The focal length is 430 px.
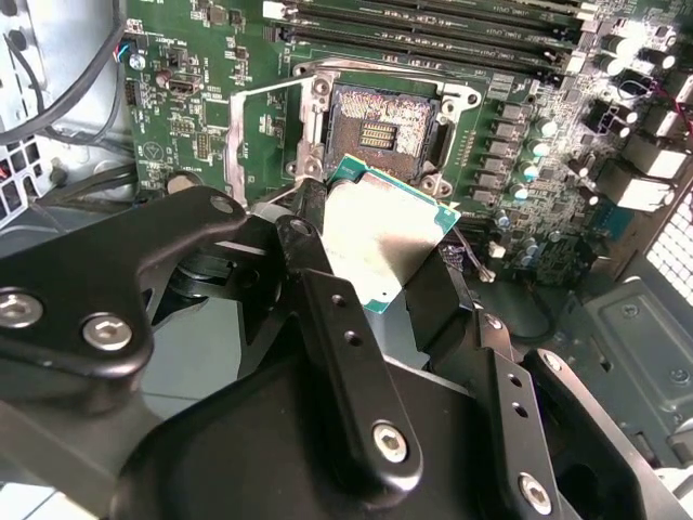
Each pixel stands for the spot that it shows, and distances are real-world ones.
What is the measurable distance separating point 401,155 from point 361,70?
53 mm

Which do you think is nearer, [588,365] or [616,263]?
[588,365]

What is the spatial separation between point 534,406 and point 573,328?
0.205 m

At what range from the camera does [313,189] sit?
0.140m

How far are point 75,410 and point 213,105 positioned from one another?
8.37 inches

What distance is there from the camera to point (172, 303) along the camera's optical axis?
105 millimetres

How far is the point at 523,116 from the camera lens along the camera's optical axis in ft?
0.783

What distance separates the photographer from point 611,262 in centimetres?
26.7

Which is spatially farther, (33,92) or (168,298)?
(33,92)

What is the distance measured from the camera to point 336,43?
0.218 m

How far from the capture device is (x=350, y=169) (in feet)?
0.464

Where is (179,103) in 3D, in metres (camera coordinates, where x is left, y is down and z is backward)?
(0.093, -0.087, -0.239)

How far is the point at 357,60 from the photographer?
0.222 metres

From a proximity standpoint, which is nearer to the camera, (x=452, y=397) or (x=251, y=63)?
(x=452, y=397)

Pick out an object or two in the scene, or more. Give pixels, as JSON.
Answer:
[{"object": "cpu cover", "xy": [236, 130]}]

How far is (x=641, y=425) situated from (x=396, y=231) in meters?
0.160

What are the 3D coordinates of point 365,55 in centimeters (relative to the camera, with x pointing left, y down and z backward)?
(-1.1, -10.5, -22.1)

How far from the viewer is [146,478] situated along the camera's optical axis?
0.053 metres
